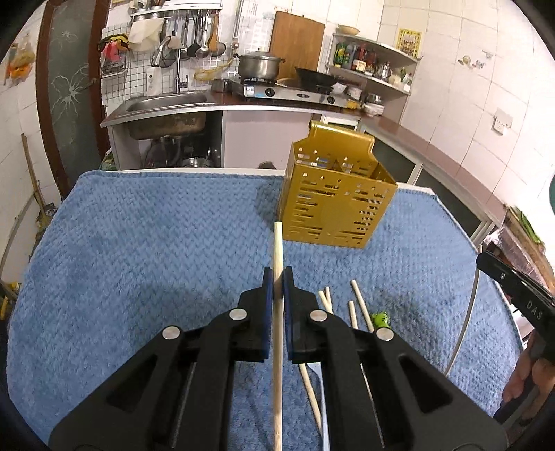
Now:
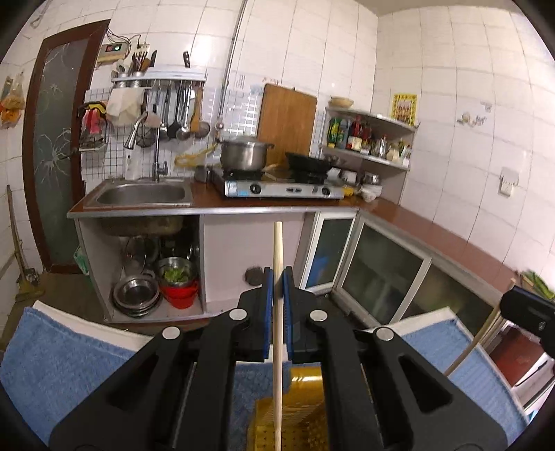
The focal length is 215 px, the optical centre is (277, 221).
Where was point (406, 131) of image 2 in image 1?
[409, 61]
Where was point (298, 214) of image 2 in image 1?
[306, 114]
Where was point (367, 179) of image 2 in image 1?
[370, 98]
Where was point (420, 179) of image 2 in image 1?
[420, 105]
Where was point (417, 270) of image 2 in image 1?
[411, 171]
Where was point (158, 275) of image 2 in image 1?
hidden
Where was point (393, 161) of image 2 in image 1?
[394, 85]
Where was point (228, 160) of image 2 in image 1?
[245, 70]
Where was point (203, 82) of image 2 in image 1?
[219, 10]
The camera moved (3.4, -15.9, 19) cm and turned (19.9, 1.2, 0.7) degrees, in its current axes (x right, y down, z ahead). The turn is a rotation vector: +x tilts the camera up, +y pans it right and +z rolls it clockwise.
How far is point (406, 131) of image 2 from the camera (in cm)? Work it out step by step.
In image 1: (409, 61)
Lens distortion: too large to triangulate
Estimated depth ≈ 138.7 cm
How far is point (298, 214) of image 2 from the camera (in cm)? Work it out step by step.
In image 1: (306, 114)
Lens distortion: too large to triangulate
Estimated depth ≈ 114.6 cm
